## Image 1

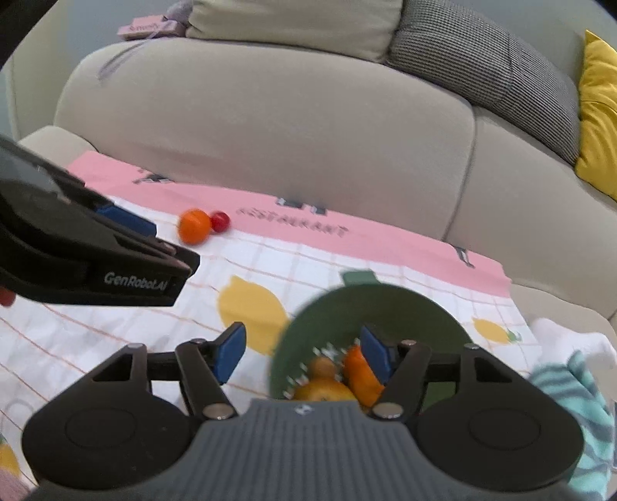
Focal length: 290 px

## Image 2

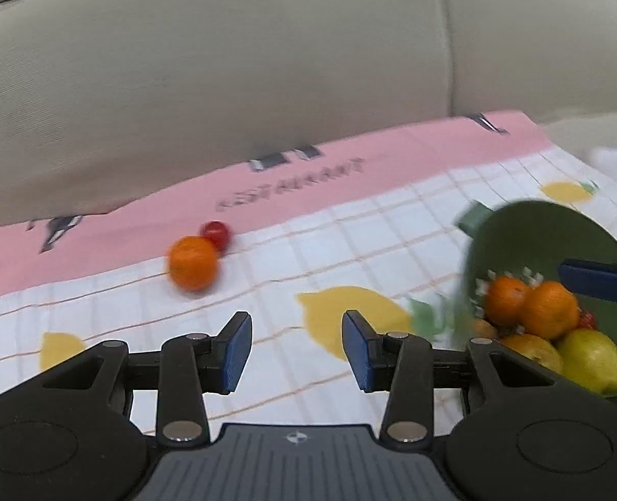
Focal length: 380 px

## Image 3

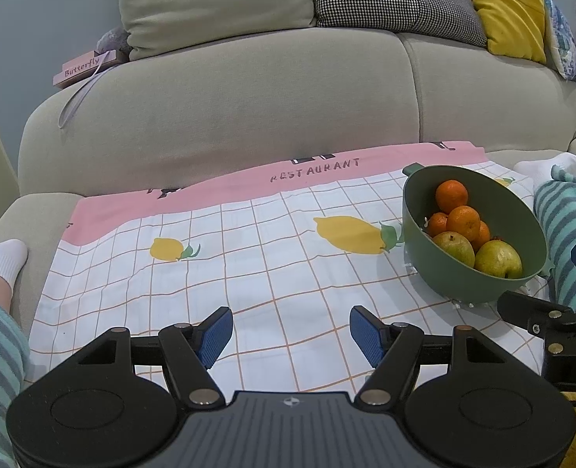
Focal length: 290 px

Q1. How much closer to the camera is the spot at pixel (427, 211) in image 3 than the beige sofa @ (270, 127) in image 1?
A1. 7.3 centimetres

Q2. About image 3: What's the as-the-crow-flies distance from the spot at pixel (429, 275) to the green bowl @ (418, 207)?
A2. 11.5 centimetres

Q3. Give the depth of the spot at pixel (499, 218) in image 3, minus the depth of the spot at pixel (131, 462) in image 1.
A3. 29.2 centimetres

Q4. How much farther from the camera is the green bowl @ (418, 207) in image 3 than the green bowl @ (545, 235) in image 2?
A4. 6.7 centimetres

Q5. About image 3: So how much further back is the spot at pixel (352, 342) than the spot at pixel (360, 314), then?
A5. 12.2 centimetres

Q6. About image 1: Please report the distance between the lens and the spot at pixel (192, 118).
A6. 44.7 centimetres

